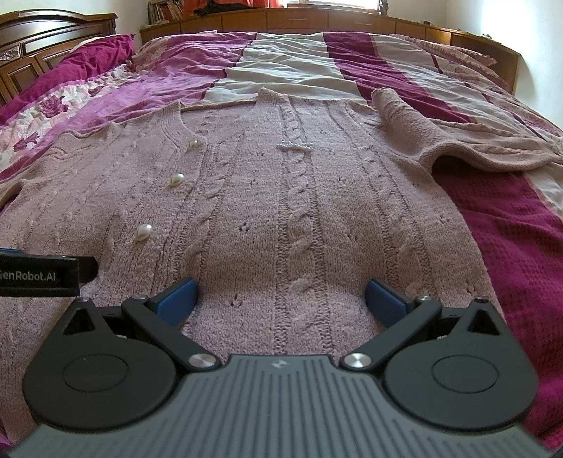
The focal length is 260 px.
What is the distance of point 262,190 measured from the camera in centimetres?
20.0

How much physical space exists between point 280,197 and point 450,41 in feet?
8.006

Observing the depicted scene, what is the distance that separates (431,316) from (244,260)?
0.110m

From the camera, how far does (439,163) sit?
21.0cm

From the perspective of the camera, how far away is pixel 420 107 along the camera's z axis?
34.3cm

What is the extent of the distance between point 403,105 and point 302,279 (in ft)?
0.776

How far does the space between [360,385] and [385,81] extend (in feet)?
2.001

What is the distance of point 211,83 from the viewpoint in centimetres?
50.2

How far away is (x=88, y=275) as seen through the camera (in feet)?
0.454

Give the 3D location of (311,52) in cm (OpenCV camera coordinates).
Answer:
(10.3, -56.0, 74.8)

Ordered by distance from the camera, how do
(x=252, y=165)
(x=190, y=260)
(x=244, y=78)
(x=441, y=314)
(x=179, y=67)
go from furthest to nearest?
(x=179, y=67) → (x=244, y=78) → (x=252, y=165) → (x=190, y=260) → (x=441, y=314)

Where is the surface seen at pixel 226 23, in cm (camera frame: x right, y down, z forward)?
(-47.9, -172.0, 178.9)

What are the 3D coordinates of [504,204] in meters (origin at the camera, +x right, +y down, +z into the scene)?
(0.206, -0.014, 0.177)

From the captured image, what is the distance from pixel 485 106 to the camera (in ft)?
1.281

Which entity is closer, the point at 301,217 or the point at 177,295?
the point at 177,295

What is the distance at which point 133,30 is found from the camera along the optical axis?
165.3cm

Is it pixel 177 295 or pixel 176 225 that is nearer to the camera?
pixel 177 295

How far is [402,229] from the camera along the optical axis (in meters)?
0.159

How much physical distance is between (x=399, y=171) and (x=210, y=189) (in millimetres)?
162

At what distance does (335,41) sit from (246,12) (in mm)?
1528

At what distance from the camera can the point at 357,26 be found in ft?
5.848

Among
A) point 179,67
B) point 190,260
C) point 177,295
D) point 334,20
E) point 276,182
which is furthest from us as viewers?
point 334,20

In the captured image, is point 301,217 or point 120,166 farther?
point 120,166
